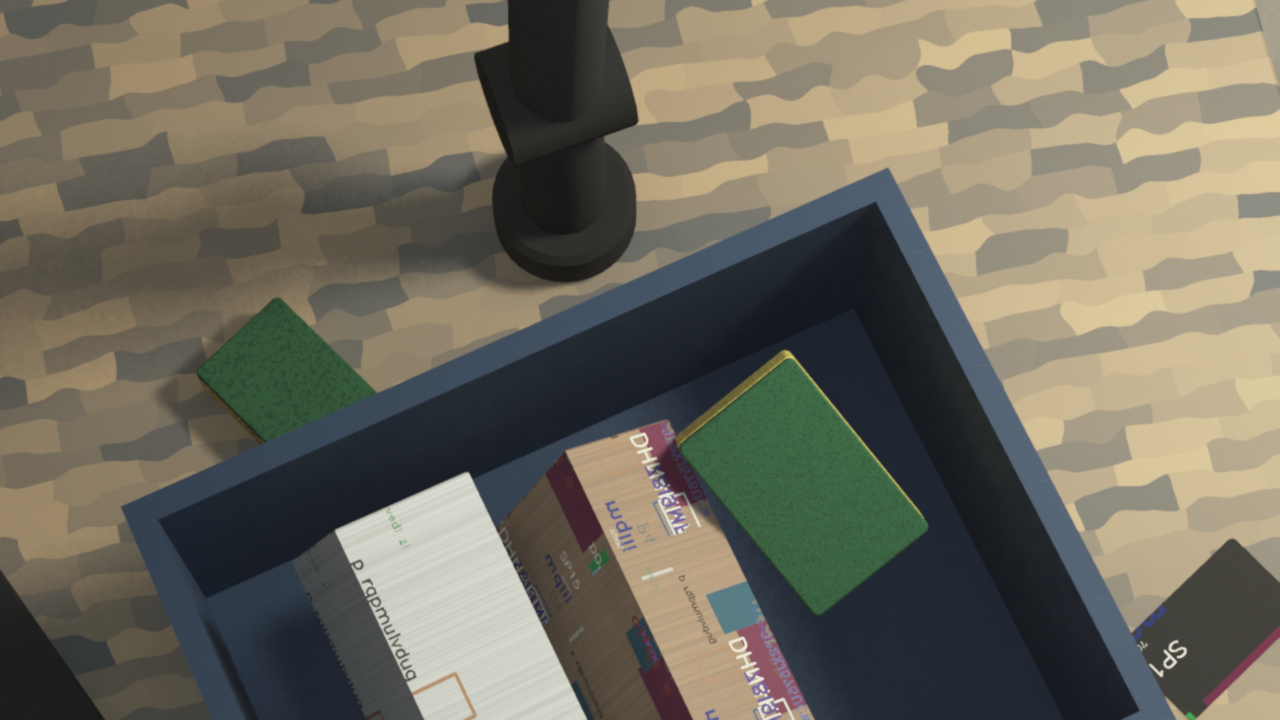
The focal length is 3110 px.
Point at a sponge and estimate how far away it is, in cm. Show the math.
Pixel: (801, 483)
Opposite edges: (728, 394), (873, 573)
Size in pixels = sqrt((873 - 728)^2 + (573 - 394)^2) = 230 px
True size ≈ 11.0 cm
Depth = focal length * true size / size in pixels = 3110 * 11.0 / 230 = 148.7 cm
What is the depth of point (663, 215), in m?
1.673
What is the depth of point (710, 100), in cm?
169.3
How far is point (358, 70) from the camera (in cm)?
169.8
